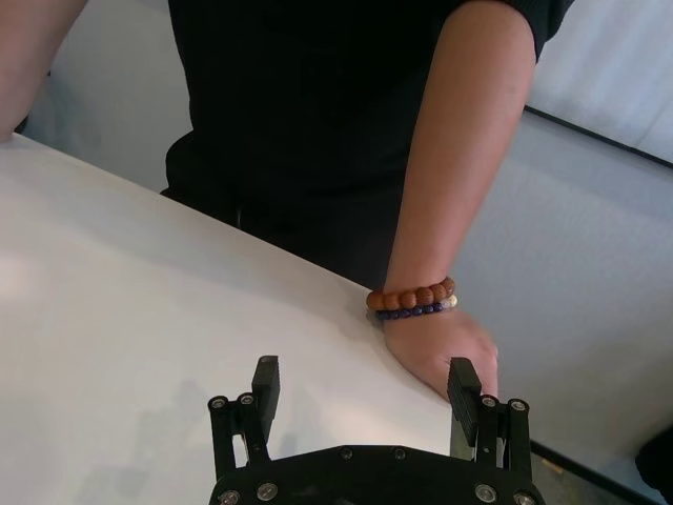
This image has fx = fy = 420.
1. Is the spot at pixel (135, 372) set back farther from the camera than the spot at pixel (99, 41)? Write 1 for yes and 0 for no.
0
2. The spot at pixel (523, 64) further away than the spot at pixel (636, 235)? Write 1 for yes and 0 for no.
0
3. Using depth, how far is the spot at pixel (99, 41) from the spot at pixel (19, 472)? Measure in mm. Roughly is fine.
1571 mm
4. Is the spot at pixel (41, 436) at a shallower depth than the spot at pixel (588, 314)? Write 1 for yes and 0 for no.
1
5. Looking at this photo, what's the depth of the spot at pixel (19, 472)? Measure in mm. Roughly is fine.
184 mm
